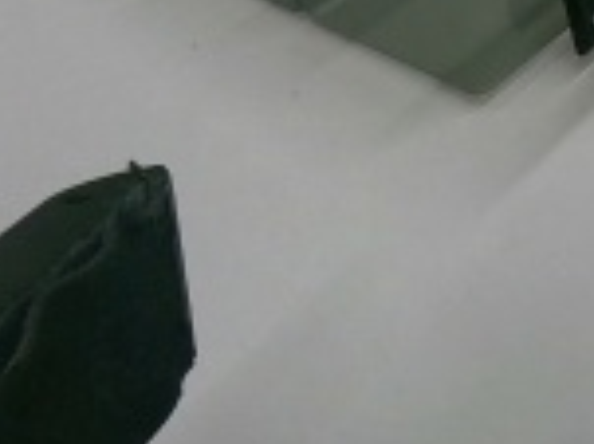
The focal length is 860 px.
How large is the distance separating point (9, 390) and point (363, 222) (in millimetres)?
113

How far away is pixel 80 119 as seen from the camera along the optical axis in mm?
229

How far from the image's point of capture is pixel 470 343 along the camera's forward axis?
15.1 cm

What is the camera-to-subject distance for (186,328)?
0.102 meters

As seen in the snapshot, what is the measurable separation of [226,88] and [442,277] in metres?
0.087

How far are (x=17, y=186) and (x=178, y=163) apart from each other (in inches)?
1.49

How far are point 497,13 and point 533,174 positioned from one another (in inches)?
1.41

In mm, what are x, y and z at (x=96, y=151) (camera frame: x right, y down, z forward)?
(-46, -17, 218)

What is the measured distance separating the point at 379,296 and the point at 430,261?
1.3cm

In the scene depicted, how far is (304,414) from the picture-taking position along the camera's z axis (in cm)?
15.1

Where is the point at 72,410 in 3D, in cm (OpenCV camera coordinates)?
(-1.9, 1.7, 8.1)

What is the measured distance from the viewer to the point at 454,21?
183mm

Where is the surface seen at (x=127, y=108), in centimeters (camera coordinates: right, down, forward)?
(-4.0, -2.8, 22.8)

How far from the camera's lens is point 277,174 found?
196 millimetres

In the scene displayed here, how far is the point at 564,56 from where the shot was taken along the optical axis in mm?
200

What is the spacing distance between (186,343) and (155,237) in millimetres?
14

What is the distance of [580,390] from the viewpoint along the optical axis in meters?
0.139

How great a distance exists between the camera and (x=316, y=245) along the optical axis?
178mm
